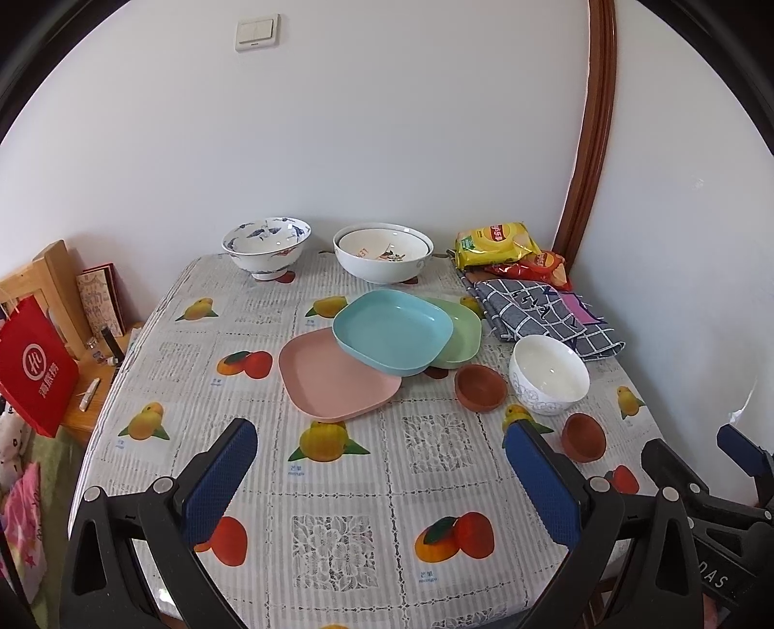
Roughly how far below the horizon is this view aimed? About 38 deg
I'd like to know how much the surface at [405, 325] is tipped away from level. About 9 deg
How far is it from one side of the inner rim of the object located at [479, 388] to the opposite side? About 61 mm
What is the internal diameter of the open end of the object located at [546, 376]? About 115 mm
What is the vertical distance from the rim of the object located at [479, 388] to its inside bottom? About 18 mm
